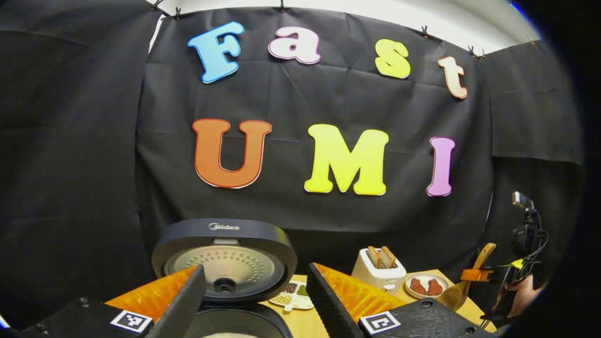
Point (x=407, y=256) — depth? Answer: 828mm
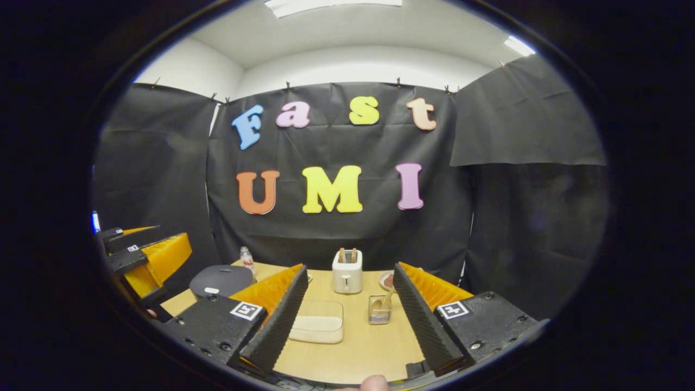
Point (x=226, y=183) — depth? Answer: 958mm
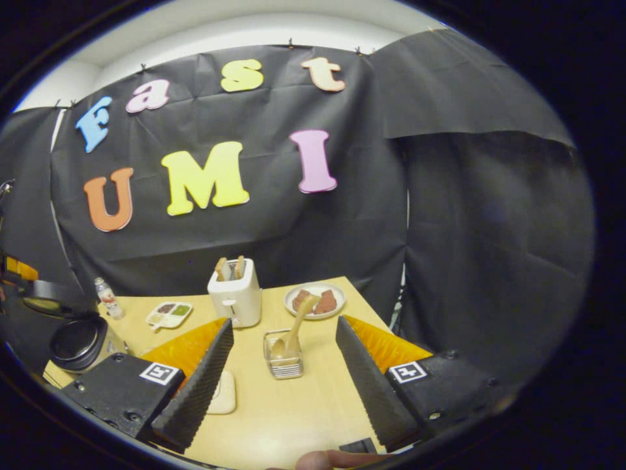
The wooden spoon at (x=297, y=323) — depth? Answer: 393mm
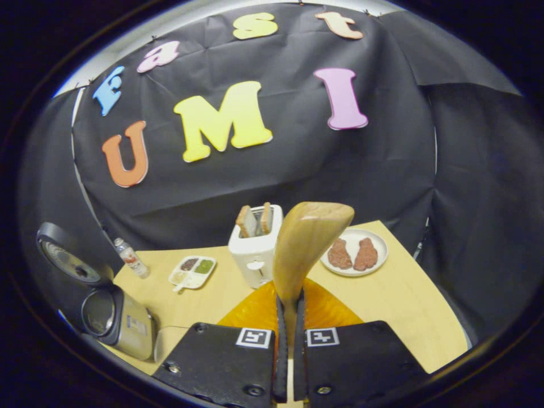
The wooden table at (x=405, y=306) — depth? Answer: 259mm
